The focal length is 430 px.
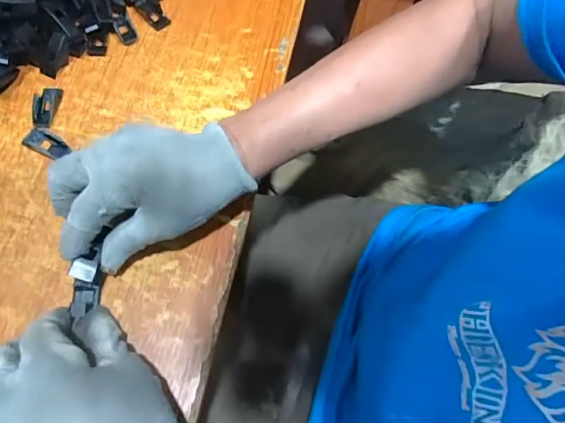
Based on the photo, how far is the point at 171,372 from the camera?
30.3 cm

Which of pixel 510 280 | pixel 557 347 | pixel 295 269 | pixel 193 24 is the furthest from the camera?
pixel 295 269

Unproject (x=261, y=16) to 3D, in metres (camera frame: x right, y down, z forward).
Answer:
(-0.023, -0.206, 0.434)

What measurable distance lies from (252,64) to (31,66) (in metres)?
0.21

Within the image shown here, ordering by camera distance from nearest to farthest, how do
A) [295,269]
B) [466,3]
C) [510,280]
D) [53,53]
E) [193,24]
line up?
[510,280]
[466,3]
[53,53]
[193,24]
[295,269]

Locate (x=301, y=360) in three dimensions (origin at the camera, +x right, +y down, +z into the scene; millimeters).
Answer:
(15, 135, 418)

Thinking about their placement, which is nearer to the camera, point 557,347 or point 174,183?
point 557,347

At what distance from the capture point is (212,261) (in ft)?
1.09

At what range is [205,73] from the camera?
1.302 feet

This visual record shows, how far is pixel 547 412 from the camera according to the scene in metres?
0.23

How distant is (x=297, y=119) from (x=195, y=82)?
141mm

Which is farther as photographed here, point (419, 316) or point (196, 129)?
point (196, 129)

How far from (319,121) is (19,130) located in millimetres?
263

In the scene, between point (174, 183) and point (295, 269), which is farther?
point (295, 269)

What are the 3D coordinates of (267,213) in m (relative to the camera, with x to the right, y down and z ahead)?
(-0.020, 0.001, 0.500)

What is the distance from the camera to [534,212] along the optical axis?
26.9 centimetres

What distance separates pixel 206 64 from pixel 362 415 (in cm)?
32.4

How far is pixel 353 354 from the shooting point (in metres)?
0.37

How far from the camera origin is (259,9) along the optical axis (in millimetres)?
438

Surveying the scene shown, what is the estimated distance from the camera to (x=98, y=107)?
1.220 ft

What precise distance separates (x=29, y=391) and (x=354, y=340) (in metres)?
0.25

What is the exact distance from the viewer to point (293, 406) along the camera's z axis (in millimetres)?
399

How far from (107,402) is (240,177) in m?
0.15
